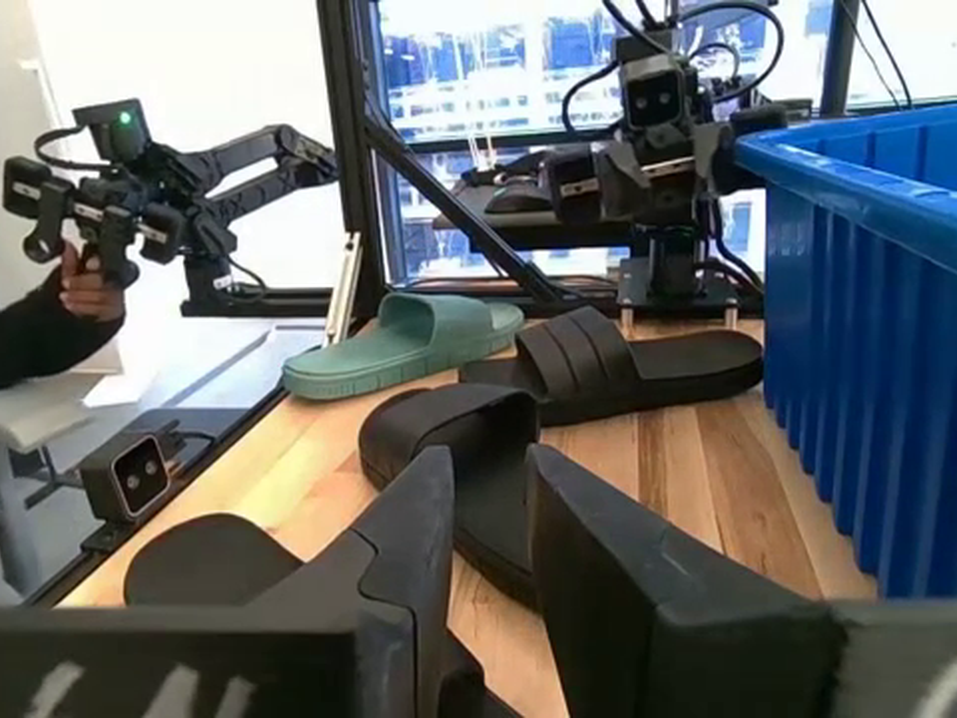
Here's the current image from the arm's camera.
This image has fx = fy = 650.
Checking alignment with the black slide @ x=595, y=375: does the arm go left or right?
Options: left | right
right
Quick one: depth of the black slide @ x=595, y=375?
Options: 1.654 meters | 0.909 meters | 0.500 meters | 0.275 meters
0.500 meters
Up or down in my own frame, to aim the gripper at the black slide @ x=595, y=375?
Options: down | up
down
